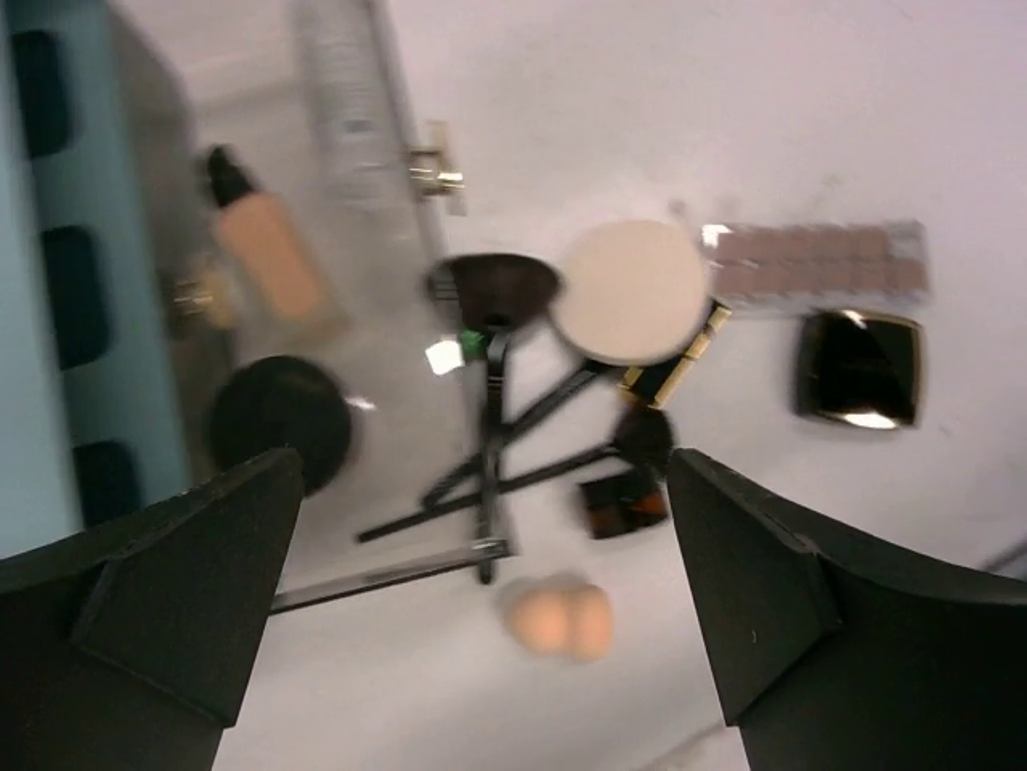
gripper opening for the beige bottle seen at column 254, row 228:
2.7 centimetres
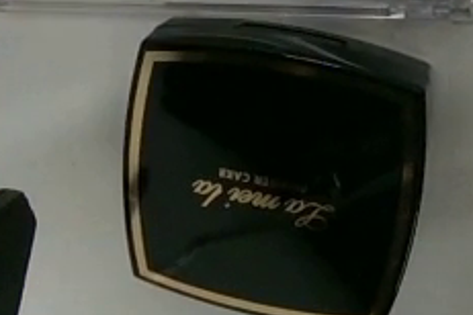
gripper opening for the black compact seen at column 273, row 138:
6.5 centimetres
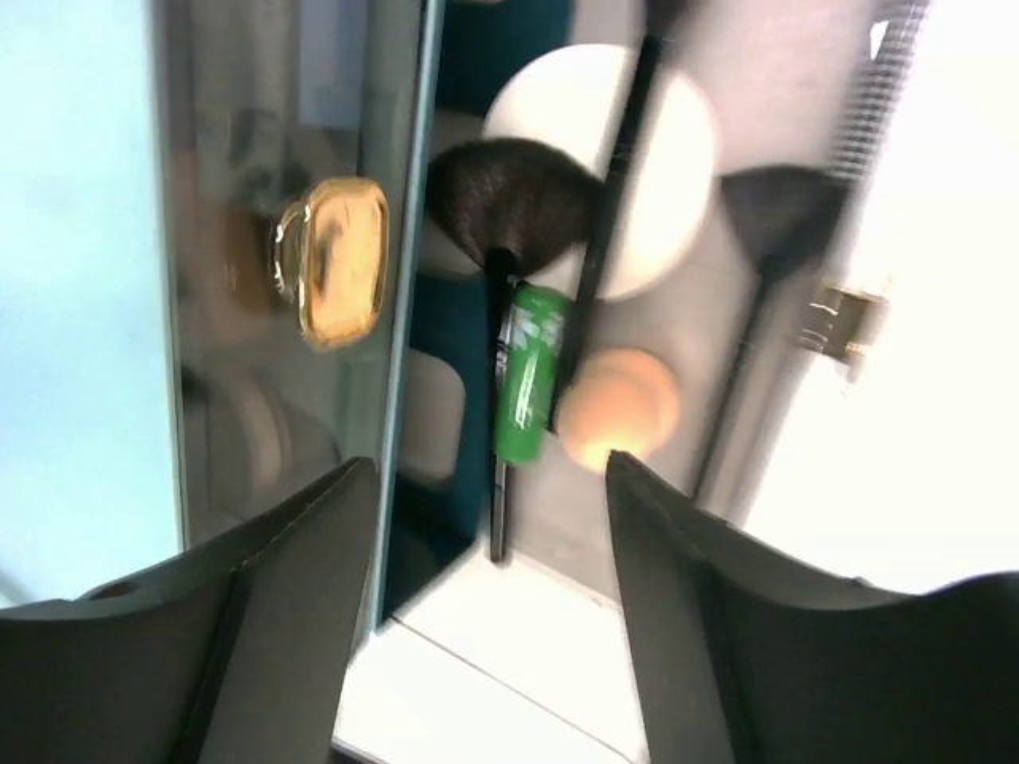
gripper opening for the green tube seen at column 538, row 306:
1.8 centimetres
